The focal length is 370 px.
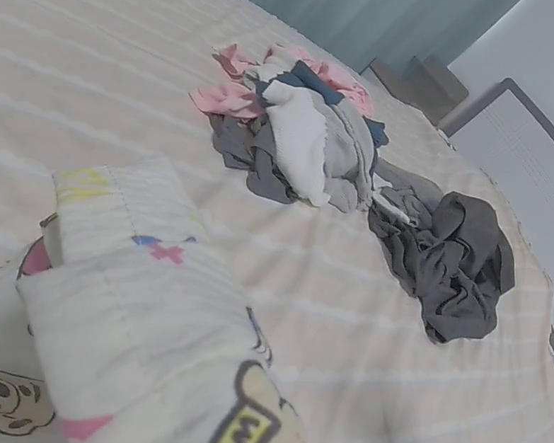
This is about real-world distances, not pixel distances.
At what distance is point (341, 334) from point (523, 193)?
141.6 cm

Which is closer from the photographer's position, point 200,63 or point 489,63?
point 200,63

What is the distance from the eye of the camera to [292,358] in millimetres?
346

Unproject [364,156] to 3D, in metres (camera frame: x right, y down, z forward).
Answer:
(0.138, -0.102, 0.579)

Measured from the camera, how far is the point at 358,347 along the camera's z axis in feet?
1.395

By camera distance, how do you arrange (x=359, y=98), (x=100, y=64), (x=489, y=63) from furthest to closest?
(x=489, y=63), (x=359, y=98), (x=100, y=64)

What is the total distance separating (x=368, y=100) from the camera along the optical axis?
69.6cm

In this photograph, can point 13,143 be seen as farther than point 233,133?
No

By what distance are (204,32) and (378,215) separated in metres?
0.487

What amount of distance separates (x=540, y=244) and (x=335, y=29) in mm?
1212

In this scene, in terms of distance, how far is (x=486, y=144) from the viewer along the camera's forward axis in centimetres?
162.6

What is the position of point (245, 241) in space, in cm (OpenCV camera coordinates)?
(-3.3, 2.2, 39.8)

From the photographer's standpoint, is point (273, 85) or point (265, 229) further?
point (273, 85)

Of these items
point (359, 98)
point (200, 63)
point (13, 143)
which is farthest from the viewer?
point (359, 98)

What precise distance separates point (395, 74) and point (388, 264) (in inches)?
62.39

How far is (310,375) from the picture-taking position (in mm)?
350

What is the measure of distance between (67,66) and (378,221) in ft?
1.763

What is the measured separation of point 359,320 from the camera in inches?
18.00

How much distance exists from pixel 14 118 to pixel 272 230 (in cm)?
30.6

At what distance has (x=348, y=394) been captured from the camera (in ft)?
1.213

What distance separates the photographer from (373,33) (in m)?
1.598

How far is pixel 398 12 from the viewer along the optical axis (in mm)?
1535

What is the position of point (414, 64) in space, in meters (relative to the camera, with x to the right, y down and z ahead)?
(0.751, -0.828, 1.860)
